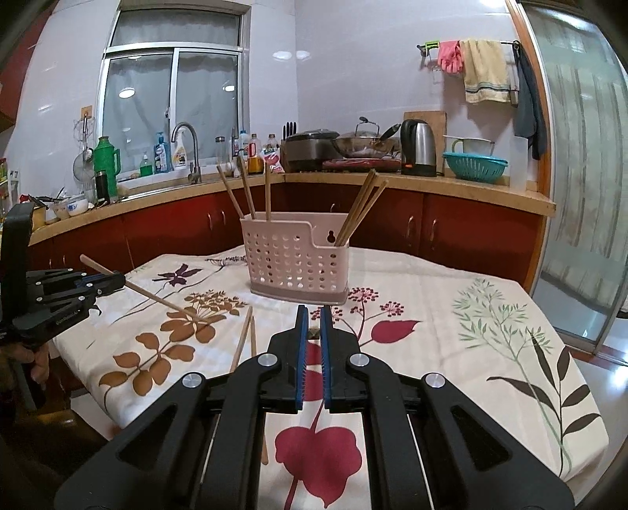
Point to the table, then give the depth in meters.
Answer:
[451, 314], 0.354 meters

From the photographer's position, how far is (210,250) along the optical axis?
98.7 centimetres

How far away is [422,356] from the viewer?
0.908ft

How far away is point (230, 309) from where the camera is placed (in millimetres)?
406

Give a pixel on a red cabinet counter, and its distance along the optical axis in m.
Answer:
[432,184], 0.642 m

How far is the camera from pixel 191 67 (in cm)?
124.5

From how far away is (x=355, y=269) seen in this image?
560 millimetres

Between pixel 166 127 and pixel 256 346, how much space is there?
1671 mm

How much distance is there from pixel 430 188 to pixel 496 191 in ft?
0.678

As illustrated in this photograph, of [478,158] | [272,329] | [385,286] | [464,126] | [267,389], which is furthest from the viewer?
[464,126]

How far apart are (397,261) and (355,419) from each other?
0.471 meters

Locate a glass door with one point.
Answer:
[581,157]

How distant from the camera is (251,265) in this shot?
439 mm

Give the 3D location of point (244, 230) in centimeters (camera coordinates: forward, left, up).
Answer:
(41.2, 12.2, 4.0)

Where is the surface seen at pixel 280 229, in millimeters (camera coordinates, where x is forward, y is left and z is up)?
(383, 55, 38)

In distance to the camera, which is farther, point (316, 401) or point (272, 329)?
point (272, 329)

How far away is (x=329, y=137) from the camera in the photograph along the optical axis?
1225 millimetres

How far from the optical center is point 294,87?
1656 millimetres

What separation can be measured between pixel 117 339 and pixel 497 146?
147.9 centimetres

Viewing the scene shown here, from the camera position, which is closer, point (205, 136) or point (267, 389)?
point (267, 389)
